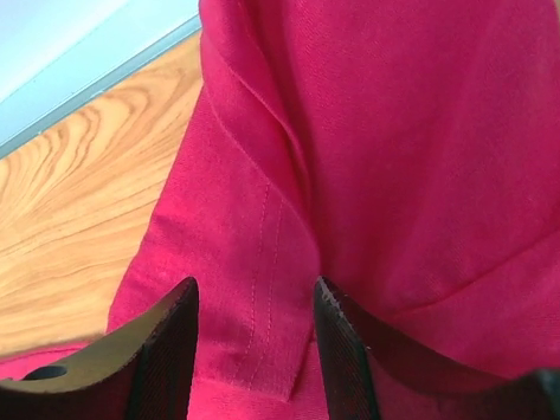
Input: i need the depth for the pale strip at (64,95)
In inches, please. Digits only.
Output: 8.7
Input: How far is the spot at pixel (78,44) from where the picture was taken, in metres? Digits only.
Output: 0.211
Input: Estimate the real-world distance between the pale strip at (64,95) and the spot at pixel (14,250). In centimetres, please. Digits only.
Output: 8.5
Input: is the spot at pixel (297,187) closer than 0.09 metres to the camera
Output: No.
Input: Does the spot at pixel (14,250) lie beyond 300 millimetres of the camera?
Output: No.
